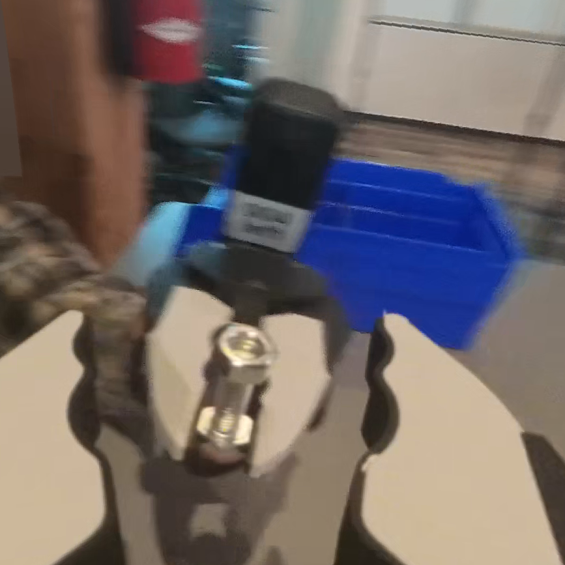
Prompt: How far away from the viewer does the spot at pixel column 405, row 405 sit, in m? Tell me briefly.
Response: Somewhere near 0.095 m.

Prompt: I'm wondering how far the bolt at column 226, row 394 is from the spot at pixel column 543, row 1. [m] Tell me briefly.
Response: Estimated: 5.479 m.

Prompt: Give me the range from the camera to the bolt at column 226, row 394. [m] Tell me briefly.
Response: Somewhere near 0.153 m.

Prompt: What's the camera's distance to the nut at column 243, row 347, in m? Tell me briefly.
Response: 0.150 m from the camera.

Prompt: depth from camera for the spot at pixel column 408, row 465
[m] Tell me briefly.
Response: The depth is 0.081 m.

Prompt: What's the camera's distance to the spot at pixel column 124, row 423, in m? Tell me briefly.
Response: The spot at pixel column 124, row 423 sits about 0.353 m away.

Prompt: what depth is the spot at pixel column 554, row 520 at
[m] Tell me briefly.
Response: Roughly 0.074 m.

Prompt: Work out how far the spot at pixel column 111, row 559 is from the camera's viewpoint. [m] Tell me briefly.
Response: Close to 0.068 m.

